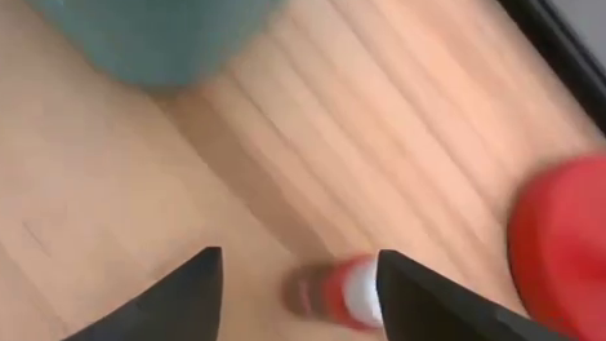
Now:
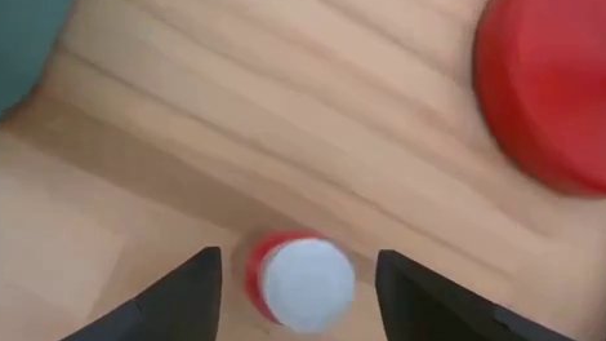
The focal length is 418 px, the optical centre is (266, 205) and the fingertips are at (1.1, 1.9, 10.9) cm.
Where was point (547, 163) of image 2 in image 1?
[552, 314]
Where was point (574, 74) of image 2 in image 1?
[588, 250]
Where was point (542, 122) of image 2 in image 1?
[557, 278]
